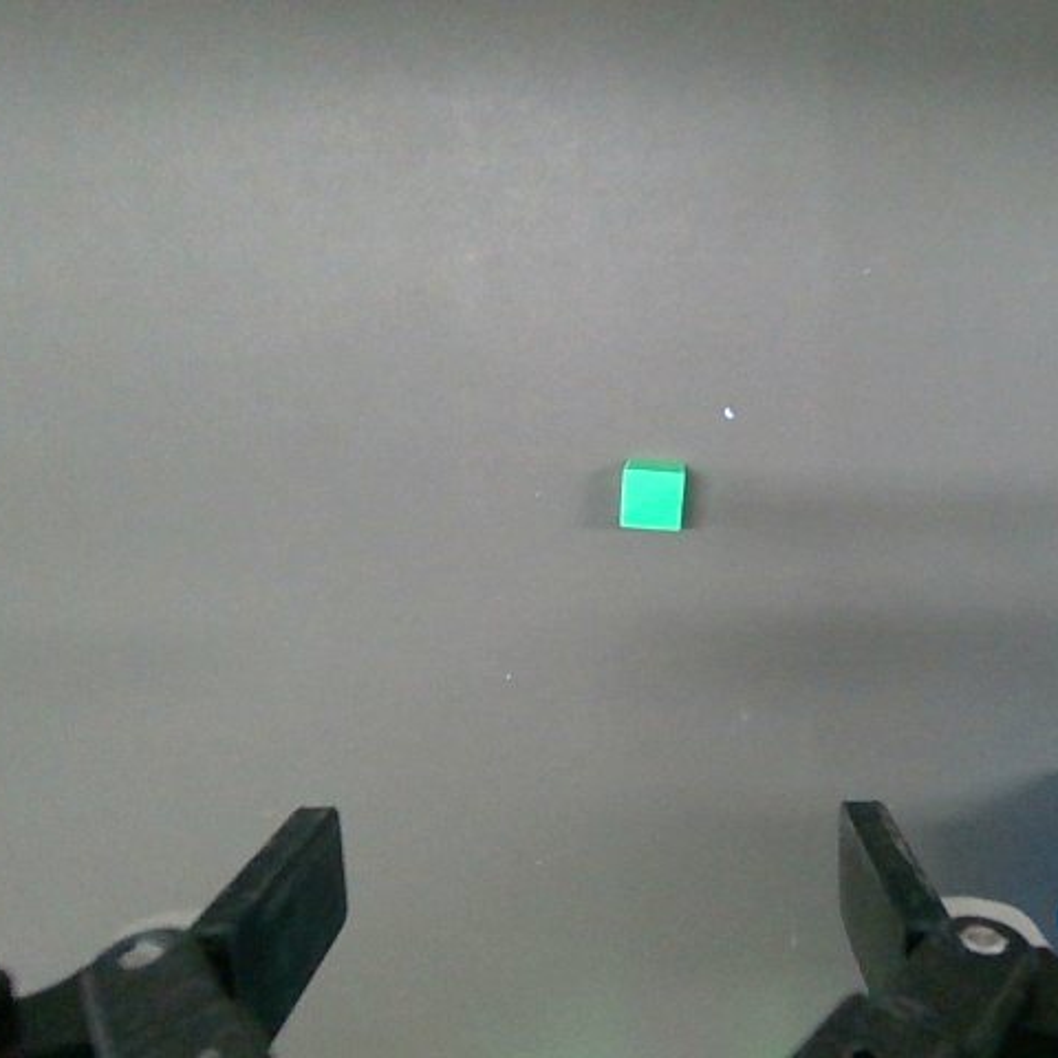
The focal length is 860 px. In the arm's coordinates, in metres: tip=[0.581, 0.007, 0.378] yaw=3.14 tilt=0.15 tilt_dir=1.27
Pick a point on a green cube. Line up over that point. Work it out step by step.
Green cube: at (653, 486)
Where the gripper would land: (656, 509)
Offset right in the image ≈ -0.001 m
Offset up in the image ≈ 0.014 m
Image right, in the arm's axes = (cos(yaw), sin(yaw)) = (cos(3.14), sin(3.14)) = (-1.000, 0.002)
Image up, in the arm's axes = (-sin(yaw), cos(yaw)) = (-0.002, -1.000)
Move = offset right × image right + offset up × image up = -0.001 × (-1.000, 0.002) + 0.014 × (-0.002, -1.000) = (0.001, -0.014) m
New position = tip + move = (0.581, 0.007) + (0.001, -0.014) = (0.582, -0.007) m
Length of the move = √(0.001² + (-0.014)²) = 0.014 m
Lined up before moving (within 0.02 m)? 0.014 < 0.02, so yes
